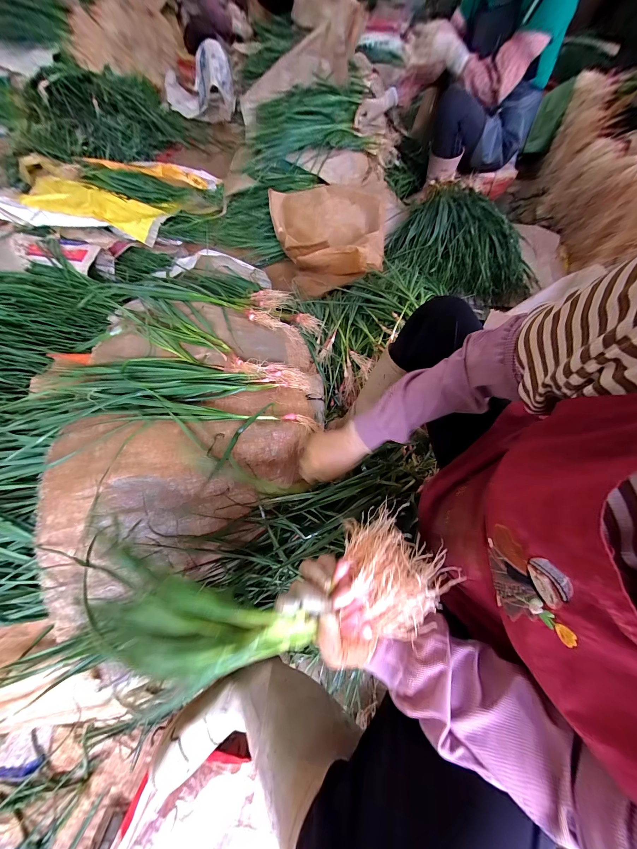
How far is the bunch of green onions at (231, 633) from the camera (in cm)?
29.4
